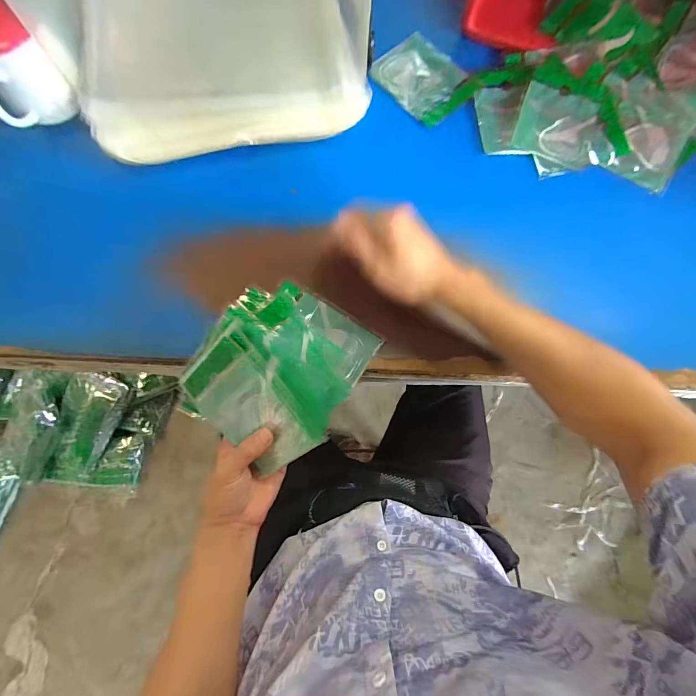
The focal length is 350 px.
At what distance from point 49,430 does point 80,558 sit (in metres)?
0.413

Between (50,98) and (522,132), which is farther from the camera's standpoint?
(522,132)

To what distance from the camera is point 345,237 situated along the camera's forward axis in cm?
33.6

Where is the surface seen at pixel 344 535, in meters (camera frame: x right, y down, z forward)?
(-0.005, 0.225, 0.423)

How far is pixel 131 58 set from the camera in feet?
1.435

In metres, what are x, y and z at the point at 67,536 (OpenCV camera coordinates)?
(-0.806, 0.542, 1.010)

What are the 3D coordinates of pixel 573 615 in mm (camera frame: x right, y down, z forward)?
(188, 222, 292)

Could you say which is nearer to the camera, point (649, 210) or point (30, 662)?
point (649, 210)

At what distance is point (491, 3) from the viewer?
514 mm

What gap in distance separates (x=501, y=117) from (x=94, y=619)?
153.7 centimetres

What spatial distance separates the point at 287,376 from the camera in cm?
35.6

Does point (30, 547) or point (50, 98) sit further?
point (30, 547)

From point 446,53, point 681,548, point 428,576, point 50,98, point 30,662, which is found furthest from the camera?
point 30,662

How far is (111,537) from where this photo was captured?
1.040 metres

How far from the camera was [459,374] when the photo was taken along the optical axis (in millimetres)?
422

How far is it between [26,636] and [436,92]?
1.567 meters

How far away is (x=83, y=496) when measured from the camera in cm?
102.0

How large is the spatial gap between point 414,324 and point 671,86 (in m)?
0.501

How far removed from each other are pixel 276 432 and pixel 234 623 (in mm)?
199

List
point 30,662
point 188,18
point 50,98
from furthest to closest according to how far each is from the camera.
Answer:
point 30,662 > point 188,18 > point 50,98

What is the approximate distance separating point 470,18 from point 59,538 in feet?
5.009

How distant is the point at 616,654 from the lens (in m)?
0.243

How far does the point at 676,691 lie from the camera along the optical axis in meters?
0.197
